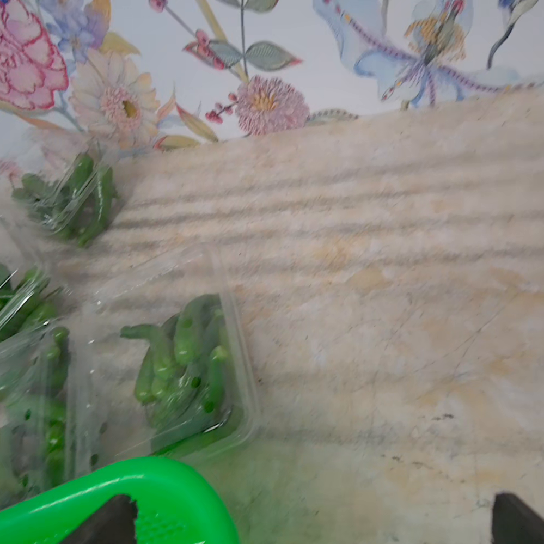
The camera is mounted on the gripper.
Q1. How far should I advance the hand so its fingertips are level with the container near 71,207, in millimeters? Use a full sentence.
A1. The fingertips would come level with the container near 71,207 after a forward move of 354 mm.

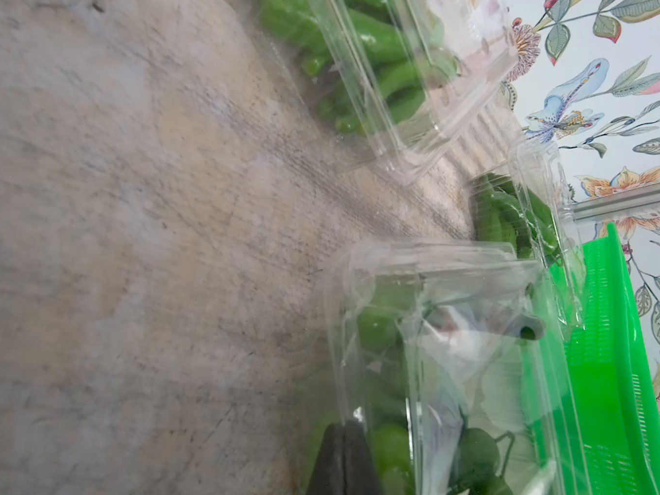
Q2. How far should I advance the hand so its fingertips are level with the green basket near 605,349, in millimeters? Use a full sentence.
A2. The fingertips would come level with the green basket near 605,349 after a forward move of 171 mm.

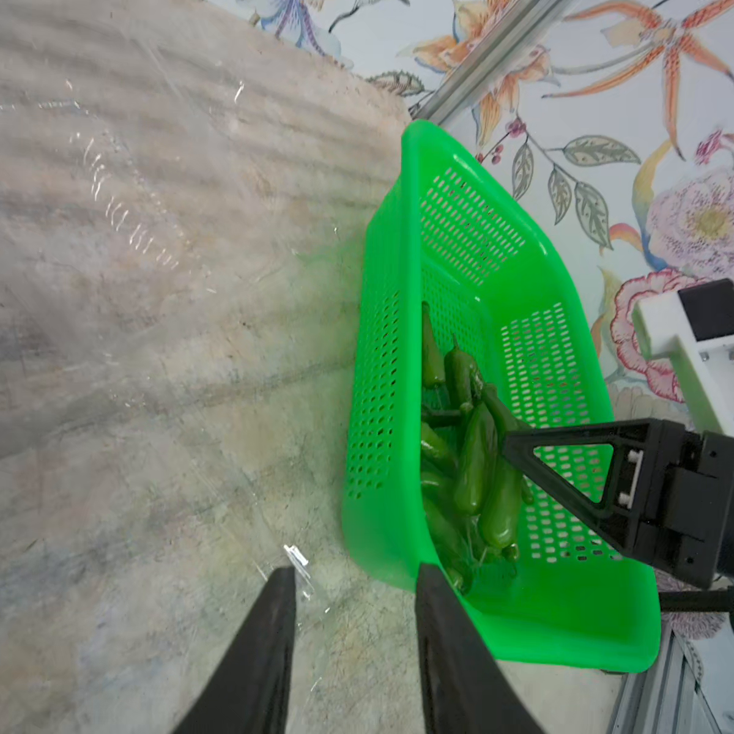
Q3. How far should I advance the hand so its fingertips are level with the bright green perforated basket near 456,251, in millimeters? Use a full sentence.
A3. The fingertips would come level with the bright green perforated basket near 456,251 after a forward move of 390 mm.

